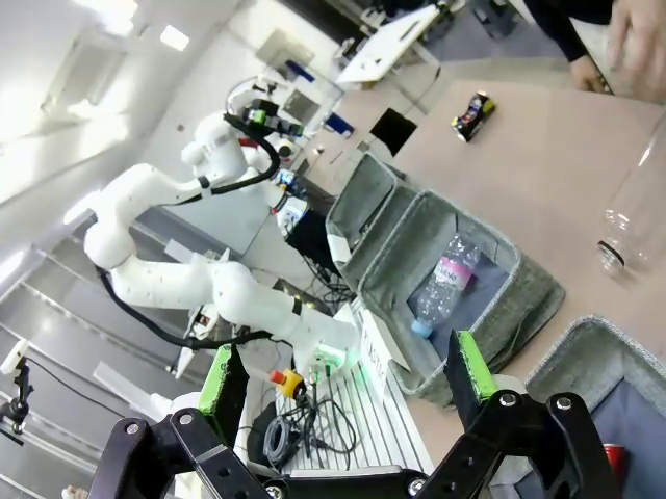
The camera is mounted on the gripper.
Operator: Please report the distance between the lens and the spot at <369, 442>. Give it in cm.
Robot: approximately 68.0 centimetres
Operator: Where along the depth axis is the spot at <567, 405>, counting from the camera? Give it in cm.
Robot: approximately 8.5 centimetres
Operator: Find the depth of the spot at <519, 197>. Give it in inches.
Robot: approximately 23.9 inches
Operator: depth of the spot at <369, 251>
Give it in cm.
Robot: approximately 79.8 centimetres
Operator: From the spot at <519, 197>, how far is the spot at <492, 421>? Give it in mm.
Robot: approximately 618 millimetres
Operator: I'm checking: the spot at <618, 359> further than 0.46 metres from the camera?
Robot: no
